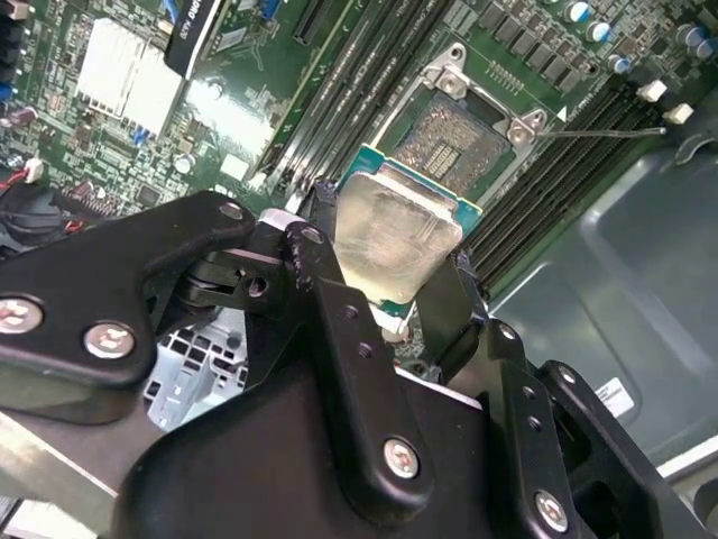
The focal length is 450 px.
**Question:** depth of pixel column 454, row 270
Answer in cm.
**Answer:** approx. 14.3 cm

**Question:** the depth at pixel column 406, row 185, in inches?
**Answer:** approx. 5.4 in

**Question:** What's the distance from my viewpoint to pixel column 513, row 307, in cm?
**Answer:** approx. 28.2 cm

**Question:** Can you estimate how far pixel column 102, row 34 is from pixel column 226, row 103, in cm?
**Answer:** approx. 6.2 cm

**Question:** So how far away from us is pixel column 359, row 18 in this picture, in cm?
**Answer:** approx. 20.6 cm

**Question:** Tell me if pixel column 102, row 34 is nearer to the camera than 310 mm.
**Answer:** yes

